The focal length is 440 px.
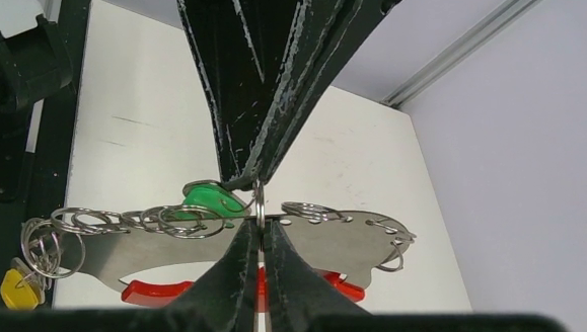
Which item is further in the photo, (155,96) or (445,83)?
(445,83)

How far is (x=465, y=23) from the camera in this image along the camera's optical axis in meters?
0.907

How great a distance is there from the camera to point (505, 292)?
778 mm

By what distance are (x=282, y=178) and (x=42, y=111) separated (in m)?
0.345

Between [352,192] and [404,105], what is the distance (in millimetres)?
380

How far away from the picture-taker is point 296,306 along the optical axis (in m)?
0.078

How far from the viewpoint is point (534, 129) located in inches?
31.43

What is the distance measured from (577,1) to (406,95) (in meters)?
0.360

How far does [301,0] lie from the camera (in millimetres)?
130

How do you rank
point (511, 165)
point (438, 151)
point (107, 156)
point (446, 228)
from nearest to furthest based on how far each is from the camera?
point (107, 156) < point (511, 165) < point (446, 228) < point (438, 151)

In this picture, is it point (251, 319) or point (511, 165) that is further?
point (511, 165)

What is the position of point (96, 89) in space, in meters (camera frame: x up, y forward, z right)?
(0.101, 0.561, -0.259)

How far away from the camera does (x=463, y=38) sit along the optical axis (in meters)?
0.929

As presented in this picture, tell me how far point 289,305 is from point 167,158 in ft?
1.719

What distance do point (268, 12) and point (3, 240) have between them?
40.4 cm

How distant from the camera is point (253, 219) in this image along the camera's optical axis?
0.145 m

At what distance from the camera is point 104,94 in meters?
0.564

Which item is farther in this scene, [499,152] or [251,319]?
[499,152]

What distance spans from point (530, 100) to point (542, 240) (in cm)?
25.1

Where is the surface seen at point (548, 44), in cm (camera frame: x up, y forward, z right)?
(21.7, 81.1, 45.4)

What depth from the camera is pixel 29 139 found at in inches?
18.79

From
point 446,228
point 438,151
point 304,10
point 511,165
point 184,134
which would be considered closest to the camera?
point 304,10

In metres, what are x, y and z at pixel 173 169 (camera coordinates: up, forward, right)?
(-0.005, 0.570, -0.159)
